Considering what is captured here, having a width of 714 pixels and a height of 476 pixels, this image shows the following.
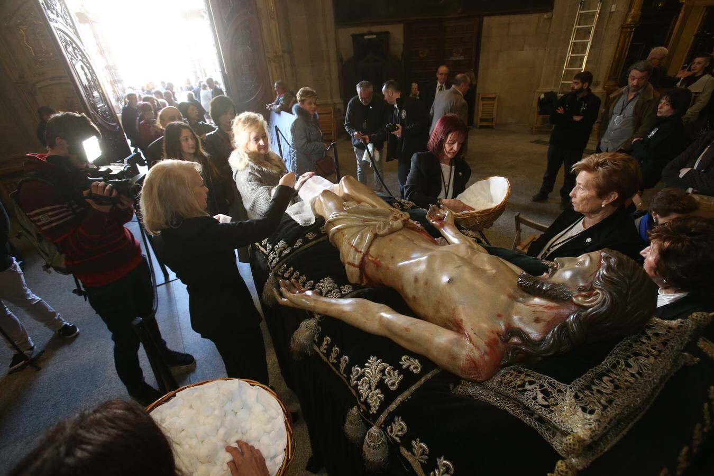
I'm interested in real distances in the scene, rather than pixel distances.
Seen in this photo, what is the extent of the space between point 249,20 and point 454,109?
3.19 m

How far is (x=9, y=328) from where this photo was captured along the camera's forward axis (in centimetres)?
260

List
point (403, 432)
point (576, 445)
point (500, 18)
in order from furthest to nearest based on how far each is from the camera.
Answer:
point (500, 18) > point (403, 432) > point (576, 445)

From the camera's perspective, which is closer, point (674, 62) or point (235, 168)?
point (235, 168)

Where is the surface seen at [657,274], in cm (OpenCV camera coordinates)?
(128, 15, 138)

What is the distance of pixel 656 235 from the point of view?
53.4 inches

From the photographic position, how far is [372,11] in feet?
27.9

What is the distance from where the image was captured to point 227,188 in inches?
127

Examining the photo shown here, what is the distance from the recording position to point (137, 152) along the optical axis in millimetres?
4883

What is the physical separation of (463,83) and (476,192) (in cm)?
351

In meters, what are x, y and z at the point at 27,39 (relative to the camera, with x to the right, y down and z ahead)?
(-5.01, -3.01, 4.91)

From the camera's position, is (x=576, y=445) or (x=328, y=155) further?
(x=328, y=155)

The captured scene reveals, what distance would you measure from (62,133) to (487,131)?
9.06 m

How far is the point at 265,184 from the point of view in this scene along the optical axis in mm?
2490

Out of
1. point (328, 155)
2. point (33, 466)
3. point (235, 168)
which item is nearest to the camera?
point (33, 466)

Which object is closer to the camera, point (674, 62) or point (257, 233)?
point (257, 233)

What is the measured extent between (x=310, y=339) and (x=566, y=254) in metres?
1.58

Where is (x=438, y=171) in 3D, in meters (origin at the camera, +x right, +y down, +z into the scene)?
(0.68, -0.55, 2.70)

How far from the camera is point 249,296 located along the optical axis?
1.81 meters

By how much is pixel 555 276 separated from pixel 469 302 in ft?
1.15

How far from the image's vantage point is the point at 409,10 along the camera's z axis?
8.45 metres

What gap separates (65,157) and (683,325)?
3078 mm

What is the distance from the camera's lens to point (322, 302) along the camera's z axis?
5.10 feet
